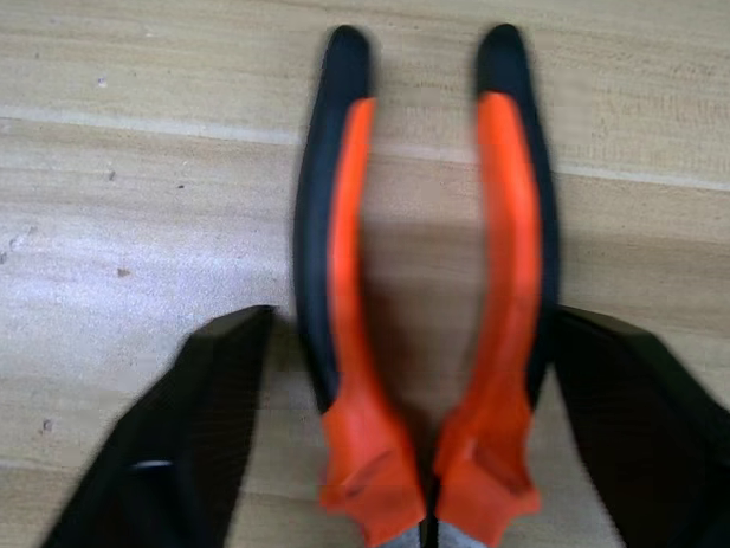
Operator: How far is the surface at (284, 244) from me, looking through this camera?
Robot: 10.6 cm
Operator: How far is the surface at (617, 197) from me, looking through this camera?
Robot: 11.2 cm
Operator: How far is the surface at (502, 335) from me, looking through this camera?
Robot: 8.8 cm
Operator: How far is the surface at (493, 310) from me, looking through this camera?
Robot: 9.6 cm
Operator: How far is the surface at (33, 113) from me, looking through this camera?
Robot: 10.7 cm
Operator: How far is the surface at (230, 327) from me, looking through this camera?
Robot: 8.4 cm
